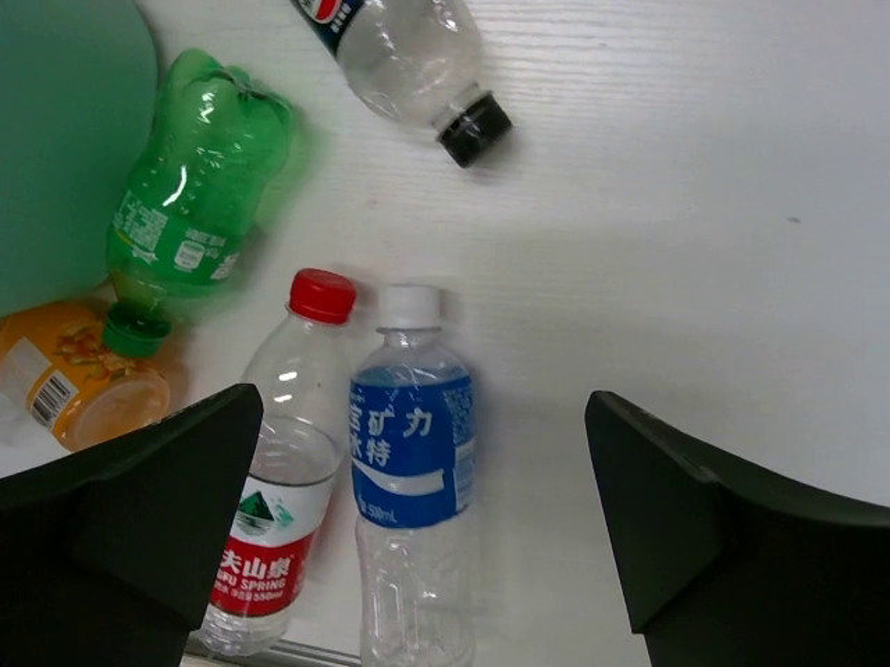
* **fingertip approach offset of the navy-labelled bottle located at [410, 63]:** 6 inches
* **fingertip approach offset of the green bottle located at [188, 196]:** 5 inches
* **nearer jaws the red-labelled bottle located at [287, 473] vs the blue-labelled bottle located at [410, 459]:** The blue-labelled bottle
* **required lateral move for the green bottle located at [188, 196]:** Left
